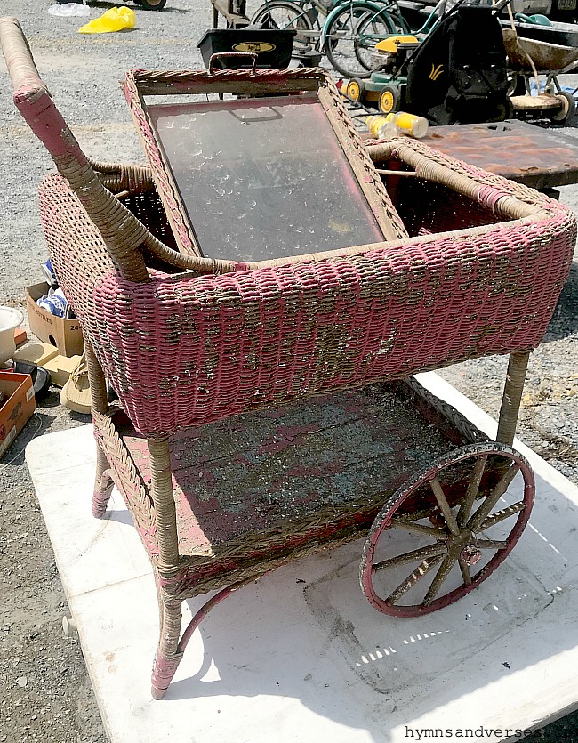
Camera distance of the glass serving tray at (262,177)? 71.3in
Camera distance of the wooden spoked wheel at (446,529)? 73.8in
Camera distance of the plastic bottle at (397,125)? 128.0in
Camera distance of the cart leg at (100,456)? 81.5in
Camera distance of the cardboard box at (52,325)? 107.1in
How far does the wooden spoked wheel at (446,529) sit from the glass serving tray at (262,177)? 26.2in
